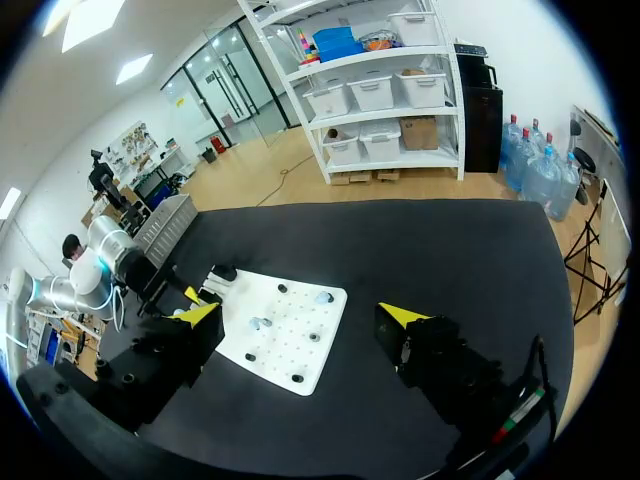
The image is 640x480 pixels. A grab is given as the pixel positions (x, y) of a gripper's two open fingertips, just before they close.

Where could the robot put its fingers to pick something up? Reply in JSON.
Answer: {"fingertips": [[250, 368], [254, 348]]}

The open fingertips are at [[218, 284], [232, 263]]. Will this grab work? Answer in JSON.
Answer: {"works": true}

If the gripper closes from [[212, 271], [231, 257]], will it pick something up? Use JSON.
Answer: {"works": false, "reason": "misses"}

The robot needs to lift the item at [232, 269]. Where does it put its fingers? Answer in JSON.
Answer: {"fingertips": [[222, 290], [237, 261]]}

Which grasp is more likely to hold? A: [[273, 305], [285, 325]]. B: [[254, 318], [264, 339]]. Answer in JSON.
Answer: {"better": "B", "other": "misses"}

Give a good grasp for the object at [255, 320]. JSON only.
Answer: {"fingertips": [[255, 316], [271, 336]]}

